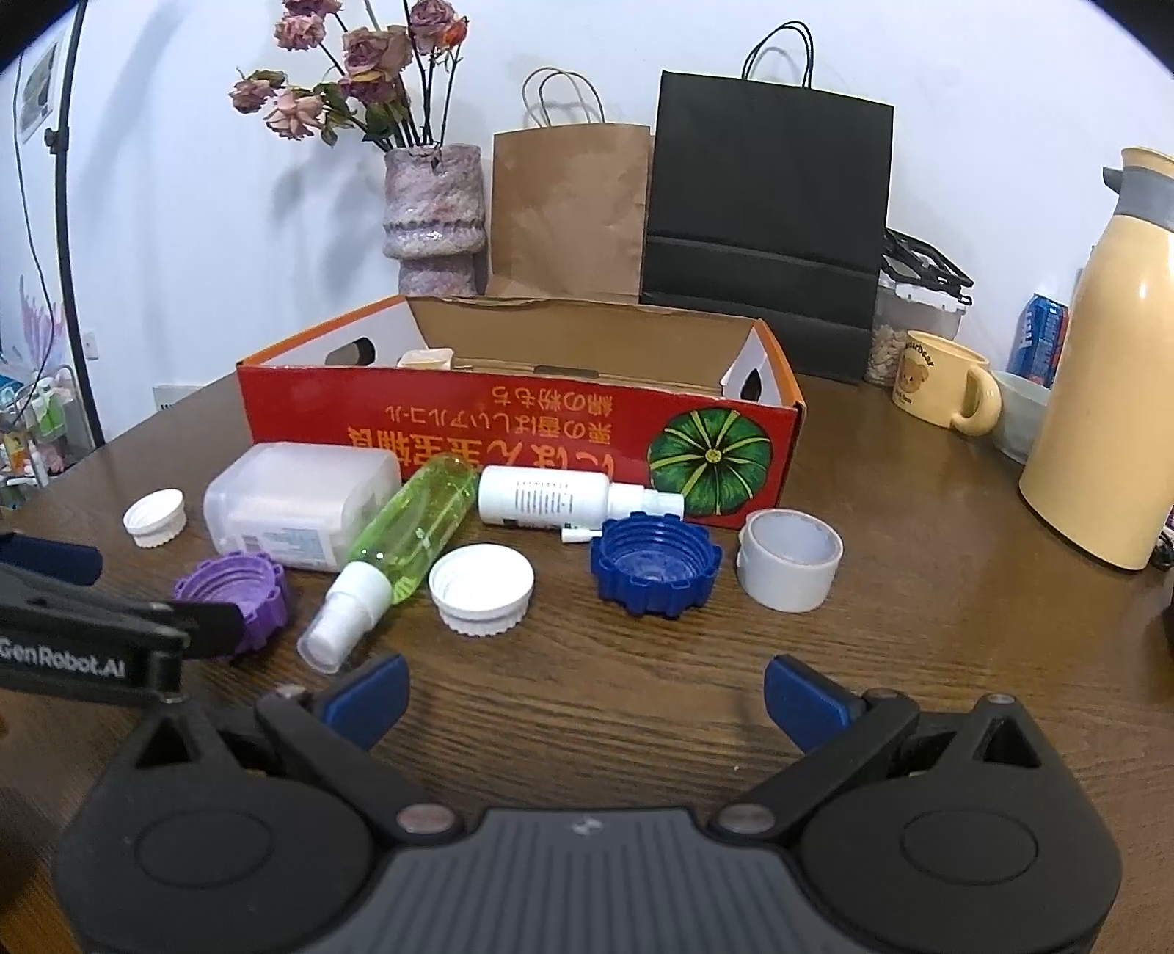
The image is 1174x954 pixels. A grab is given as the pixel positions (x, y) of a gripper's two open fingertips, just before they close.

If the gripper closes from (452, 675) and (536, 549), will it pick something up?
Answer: Yes

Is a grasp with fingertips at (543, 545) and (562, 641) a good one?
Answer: No

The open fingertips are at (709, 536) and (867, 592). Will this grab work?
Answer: No

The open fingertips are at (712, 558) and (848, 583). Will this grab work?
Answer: Yes

